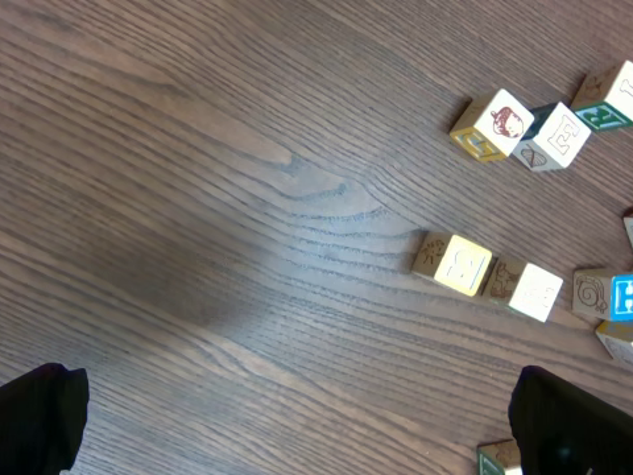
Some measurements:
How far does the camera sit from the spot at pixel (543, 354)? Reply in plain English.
The spot at pixel (543, 354) is at a depth of 0.330 meters.
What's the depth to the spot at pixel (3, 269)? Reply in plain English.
The z-distance from the camera to the spot at pixel (3, 269) is 0.232 meters.
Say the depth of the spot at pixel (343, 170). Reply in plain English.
From the viewpoint of this photo, the spot at pixel (343, 170) is 0.279 meters away.
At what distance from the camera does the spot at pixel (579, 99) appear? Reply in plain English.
The camera depth at the spot at pixel (579, 99) is 0.309 meters.
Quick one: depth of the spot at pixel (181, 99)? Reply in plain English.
The spot at pixel (181, 99) has a depth from the camera of 0.251 meters.
